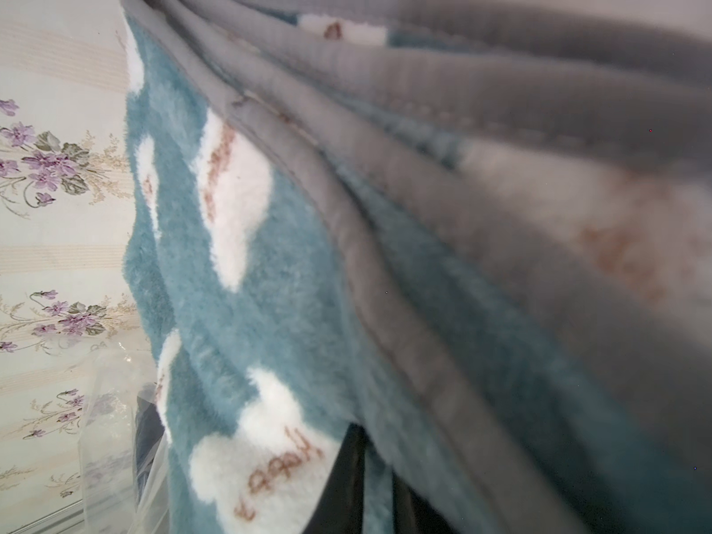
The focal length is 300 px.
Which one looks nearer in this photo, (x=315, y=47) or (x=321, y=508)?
(x=321, y=508)

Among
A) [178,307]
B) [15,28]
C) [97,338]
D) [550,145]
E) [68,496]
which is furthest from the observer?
[68,496]

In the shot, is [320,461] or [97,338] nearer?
[320,461]

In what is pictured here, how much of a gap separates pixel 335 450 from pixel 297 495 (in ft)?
0.078

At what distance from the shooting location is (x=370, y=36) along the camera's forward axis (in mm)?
78

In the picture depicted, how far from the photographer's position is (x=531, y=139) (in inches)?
2.38

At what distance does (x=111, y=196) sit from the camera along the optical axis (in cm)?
40.8

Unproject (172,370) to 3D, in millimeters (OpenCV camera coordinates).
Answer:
(-91, 48, 155)

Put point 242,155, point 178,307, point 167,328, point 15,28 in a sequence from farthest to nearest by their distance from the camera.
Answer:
point 15,28 > point 167,328 > point 178,307 > point 242,155

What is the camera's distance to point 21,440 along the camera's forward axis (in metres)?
0.550

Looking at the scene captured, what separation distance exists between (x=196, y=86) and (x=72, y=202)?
40.0 centimetres

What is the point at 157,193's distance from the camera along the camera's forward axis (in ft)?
0.519

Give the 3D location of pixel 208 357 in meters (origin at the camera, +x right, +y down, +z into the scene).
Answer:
(-0.063, 0.036, 0.132)

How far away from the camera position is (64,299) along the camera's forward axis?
45.1 cm

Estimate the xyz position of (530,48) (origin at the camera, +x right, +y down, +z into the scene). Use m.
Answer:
(0.037, -0.043, 0.062)

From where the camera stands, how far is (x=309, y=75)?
0.294 ft

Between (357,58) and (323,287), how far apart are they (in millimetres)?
57

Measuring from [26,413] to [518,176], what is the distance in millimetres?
780

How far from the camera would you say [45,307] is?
44.5cm

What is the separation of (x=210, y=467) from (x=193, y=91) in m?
0.139

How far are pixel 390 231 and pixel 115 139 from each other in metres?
0.446

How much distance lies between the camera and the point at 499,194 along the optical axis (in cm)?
6.3

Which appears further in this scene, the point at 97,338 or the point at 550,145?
the point at 97,338
